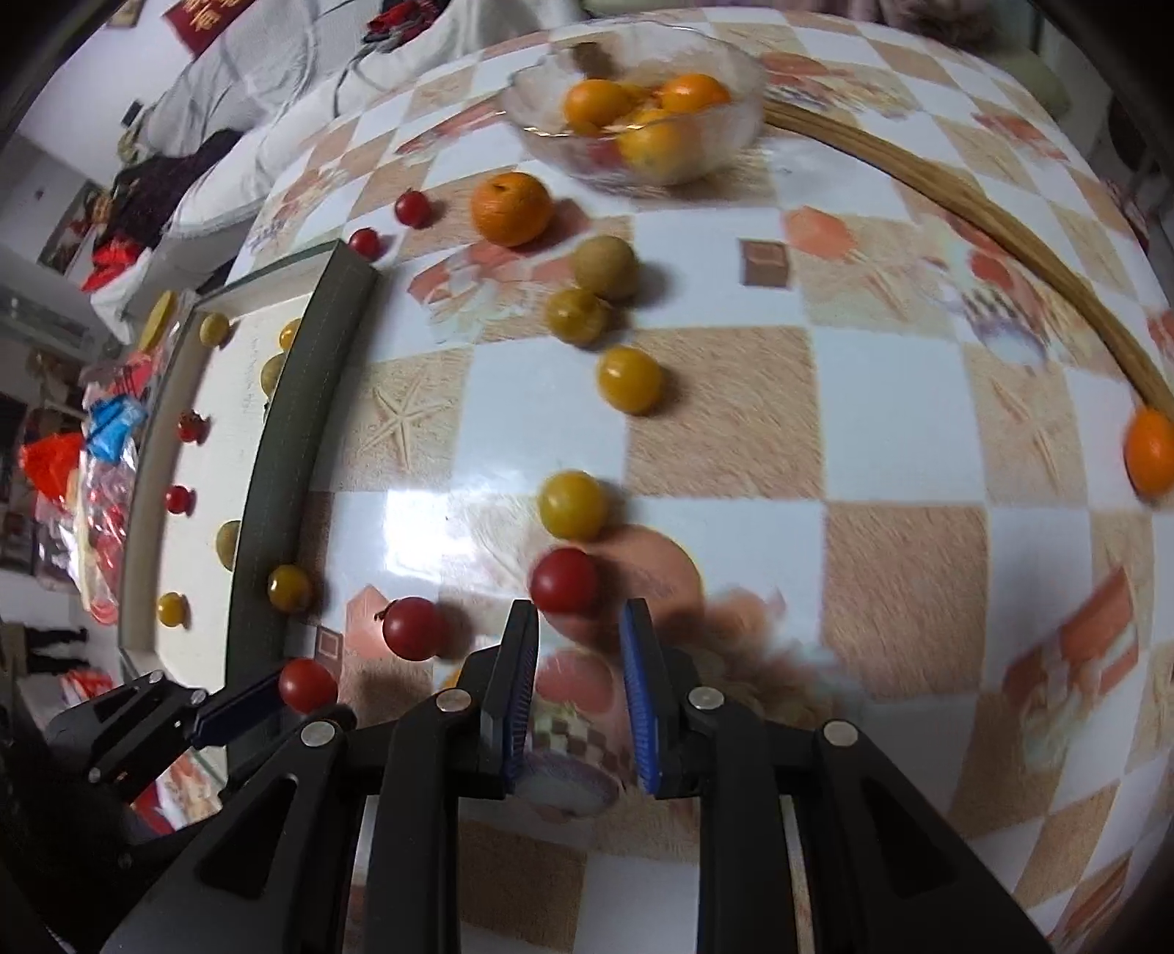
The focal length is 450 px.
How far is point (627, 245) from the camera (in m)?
0.14
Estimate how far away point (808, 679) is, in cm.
11.8
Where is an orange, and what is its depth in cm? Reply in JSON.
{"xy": [511, 207], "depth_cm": 15.8}
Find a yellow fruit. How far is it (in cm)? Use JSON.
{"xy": [572, 501], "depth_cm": 13.3}
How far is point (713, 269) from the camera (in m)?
0.15
